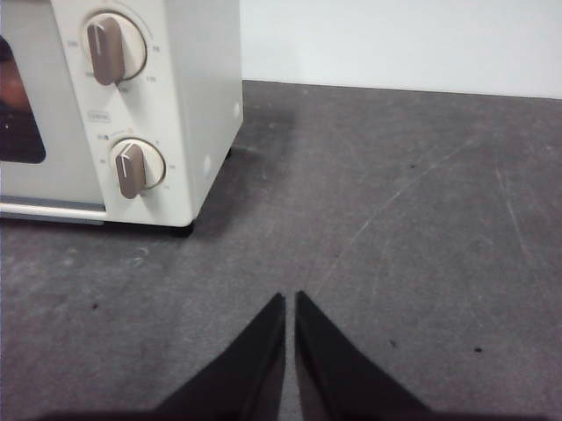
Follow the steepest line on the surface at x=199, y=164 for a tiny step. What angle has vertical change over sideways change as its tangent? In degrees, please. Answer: 89
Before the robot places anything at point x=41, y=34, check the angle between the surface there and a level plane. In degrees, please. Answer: 88
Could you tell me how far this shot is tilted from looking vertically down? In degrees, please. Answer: 55
